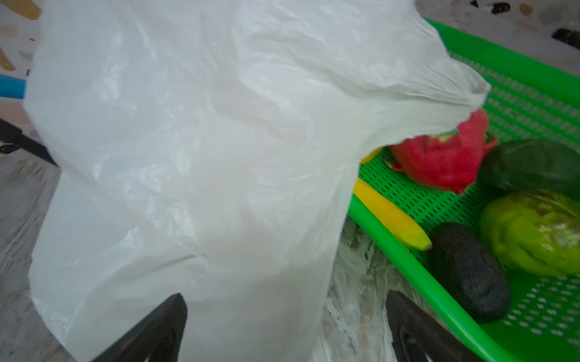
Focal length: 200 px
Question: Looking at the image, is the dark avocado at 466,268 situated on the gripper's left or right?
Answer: right

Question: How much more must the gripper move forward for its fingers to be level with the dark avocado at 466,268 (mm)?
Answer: 68

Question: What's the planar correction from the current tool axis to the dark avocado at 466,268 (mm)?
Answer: 160 right, then 53 down

